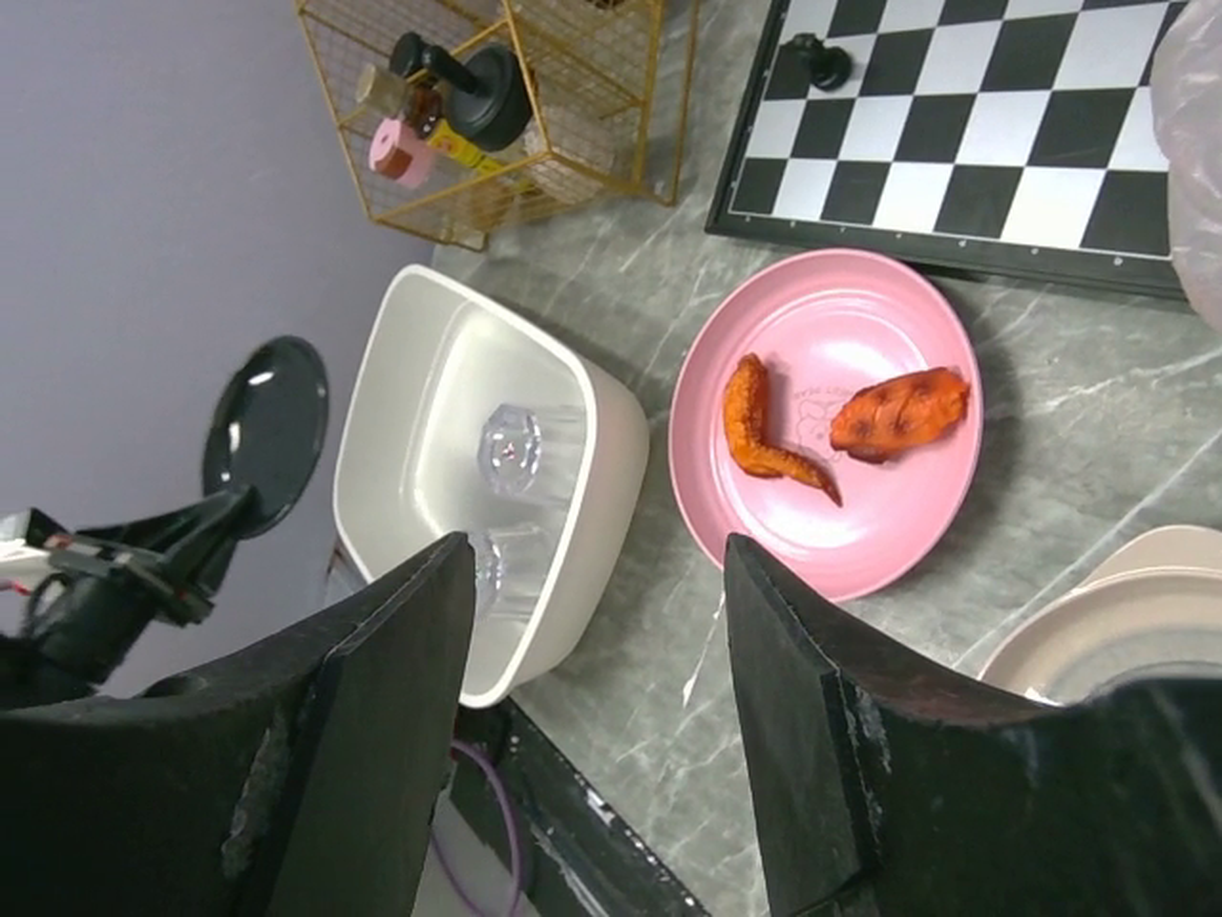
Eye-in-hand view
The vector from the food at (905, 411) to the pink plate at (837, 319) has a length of 8.5 cm.
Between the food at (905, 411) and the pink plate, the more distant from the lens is the pink plate.
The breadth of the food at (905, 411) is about 3.6 cm.
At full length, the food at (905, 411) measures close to 7.6 cm.
